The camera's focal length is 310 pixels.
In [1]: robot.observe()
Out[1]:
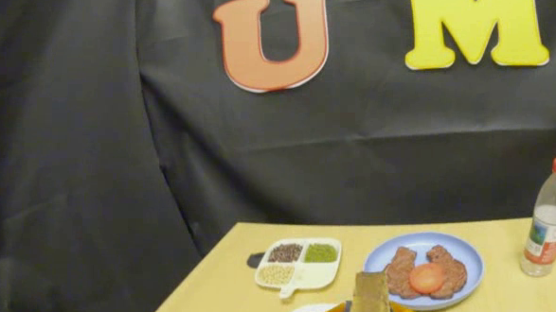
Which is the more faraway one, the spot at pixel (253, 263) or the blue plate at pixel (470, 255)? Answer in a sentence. The spot at pixel (253, 263) is deeper.
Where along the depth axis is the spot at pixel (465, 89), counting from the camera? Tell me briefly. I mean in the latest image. About 603 millimeters.
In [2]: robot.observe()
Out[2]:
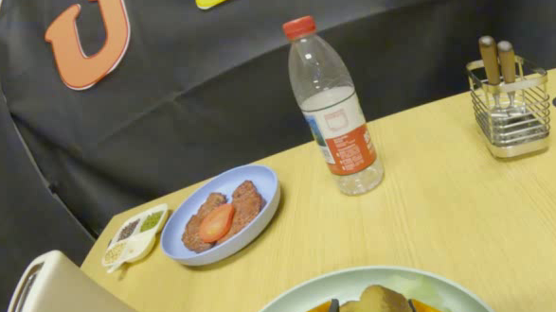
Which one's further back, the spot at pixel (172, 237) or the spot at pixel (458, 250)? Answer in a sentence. The spot at pixel (172, 237) is the more distant one.
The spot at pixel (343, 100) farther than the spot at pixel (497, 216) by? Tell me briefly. Roughly 84 millimeters.
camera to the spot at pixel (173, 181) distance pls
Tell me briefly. About 793 millimeters from the camera.
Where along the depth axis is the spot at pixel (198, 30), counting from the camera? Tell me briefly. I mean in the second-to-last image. Depth: 779 millimeters.
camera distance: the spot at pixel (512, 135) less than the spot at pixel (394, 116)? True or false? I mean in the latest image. true
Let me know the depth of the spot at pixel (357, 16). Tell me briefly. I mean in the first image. 646 millimeters, roughly.
